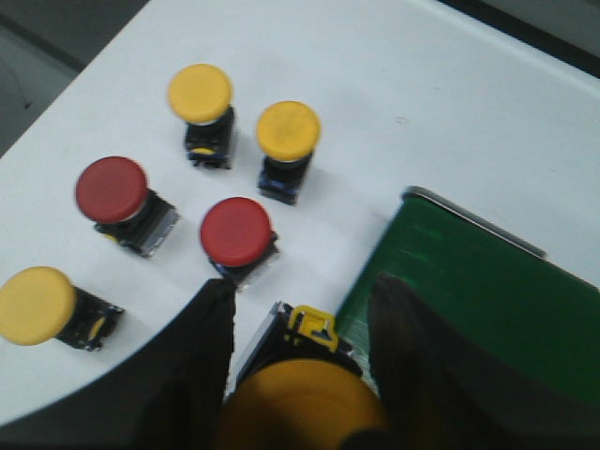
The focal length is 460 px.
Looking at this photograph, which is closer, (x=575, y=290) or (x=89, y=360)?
(x=575, y=290)

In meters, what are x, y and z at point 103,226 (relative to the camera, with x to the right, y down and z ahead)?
(-0.117, 0.013, 0.275)

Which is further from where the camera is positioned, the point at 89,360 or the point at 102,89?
the point at 102,89

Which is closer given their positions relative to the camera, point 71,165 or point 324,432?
point 324,432

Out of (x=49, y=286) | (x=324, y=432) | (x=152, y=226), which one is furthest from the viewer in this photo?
(x=152, y=226)

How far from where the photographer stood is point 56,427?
6.2 centimetres

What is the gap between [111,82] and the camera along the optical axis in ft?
1.165

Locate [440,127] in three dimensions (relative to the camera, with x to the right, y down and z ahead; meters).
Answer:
(0.106, -0.059, 0.350)

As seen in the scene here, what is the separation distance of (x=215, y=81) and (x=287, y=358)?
168 mm

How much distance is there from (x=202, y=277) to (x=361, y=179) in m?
0.131

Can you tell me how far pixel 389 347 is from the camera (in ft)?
0.357

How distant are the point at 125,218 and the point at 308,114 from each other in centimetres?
11.6

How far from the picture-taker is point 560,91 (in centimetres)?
36.4

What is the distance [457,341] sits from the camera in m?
0.089

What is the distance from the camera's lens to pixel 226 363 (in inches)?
4.55

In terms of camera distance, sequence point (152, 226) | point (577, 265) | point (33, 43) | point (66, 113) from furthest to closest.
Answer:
point (33, 43) → point (66, 113) → point (577, 265) → point (152, 226)

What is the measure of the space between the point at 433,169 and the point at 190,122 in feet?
0.582

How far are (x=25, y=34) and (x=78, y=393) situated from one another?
1419mm

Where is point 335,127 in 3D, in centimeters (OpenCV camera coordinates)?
(2.6, -5.8, 34.8)

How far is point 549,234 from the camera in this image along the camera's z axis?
1.062 feet

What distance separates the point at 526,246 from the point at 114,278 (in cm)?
25.1

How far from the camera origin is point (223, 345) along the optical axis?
111 mm

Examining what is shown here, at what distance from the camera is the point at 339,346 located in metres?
0.183
